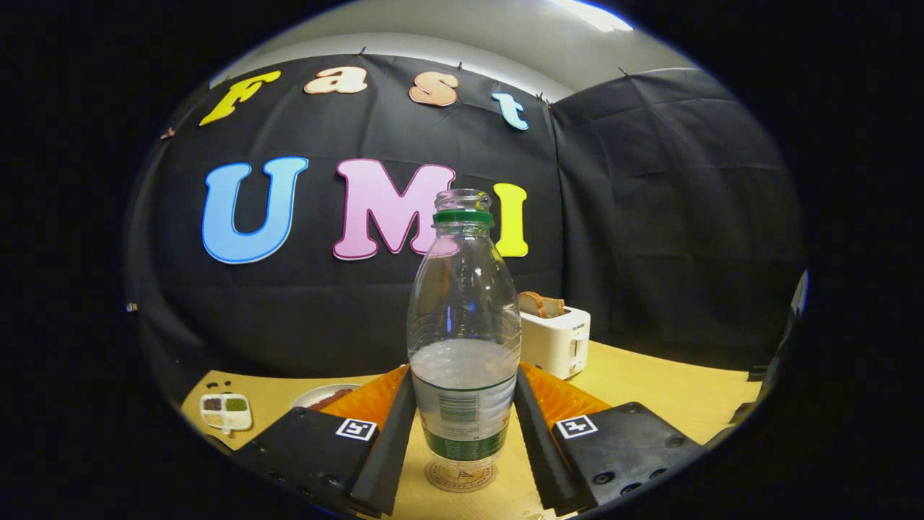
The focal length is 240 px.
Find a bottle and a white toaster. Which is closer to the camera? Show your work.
Bottle: pixel (463, 311), depth ≈ 10.2 cm
White toaster: pixel (553, 347), depth ≈ 40.8 cm
Comparison: 10.2 < 40.8
Closer: bottle
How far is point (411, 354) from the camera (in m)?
0.111
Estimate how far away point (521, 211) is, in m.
0.843
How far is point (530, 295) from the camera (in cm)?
48.2
